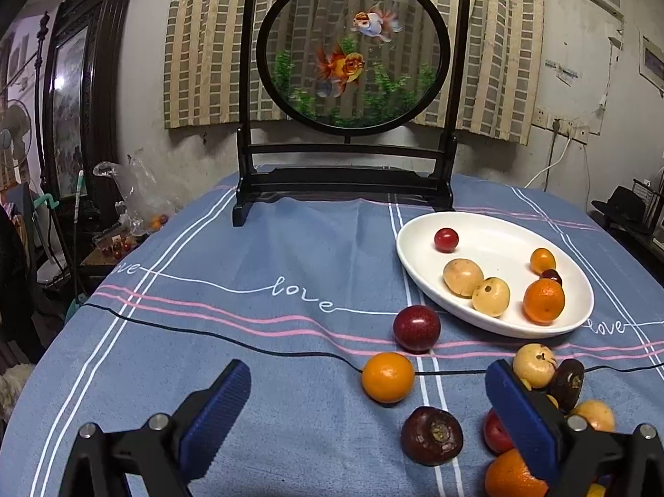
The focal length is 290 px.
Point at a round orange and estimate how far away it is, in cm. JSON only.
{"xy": [386, 374], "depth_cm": 18.9}
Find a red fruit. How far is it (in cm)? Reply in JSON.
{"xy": [497, 438], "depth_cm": 15.6}
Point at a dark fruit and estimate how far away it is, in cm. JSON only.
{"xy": [431, 434], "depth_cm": 16.4}
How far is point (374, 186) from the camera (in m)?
0.48
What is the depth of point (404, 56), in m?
0.36
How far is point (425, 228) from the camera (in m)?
0.39
